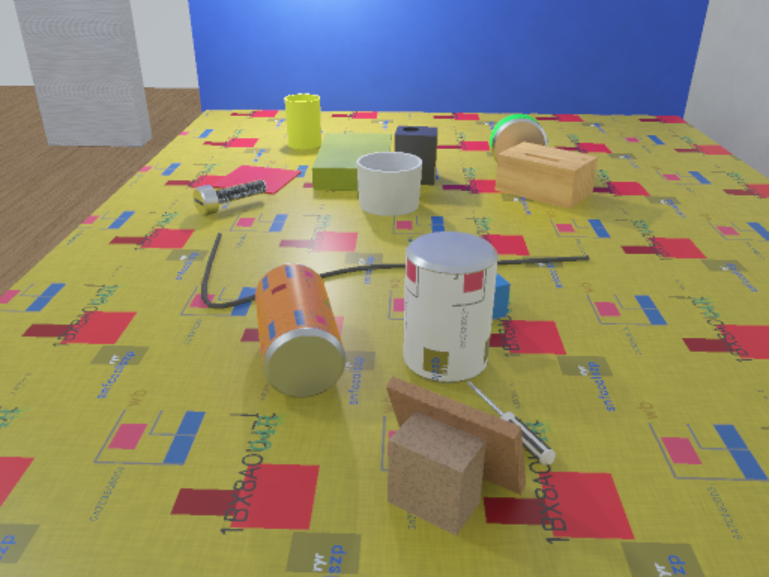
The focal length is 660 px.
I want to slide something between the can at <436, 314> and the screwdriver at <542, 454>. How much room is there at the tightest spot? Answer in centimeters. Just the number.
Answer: 0.7
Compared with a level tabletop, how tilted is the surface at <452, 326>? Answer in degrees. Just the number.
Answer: 90
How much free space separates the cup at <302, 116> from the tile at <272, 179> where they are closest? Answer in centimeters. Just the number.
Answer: 11.5
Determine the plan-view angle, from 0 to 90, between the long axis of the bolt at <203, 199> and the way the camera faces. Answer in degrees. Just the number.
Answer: 50
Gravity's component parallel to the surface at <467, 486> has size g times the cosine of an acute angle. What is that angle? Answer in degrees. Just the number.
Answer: 0
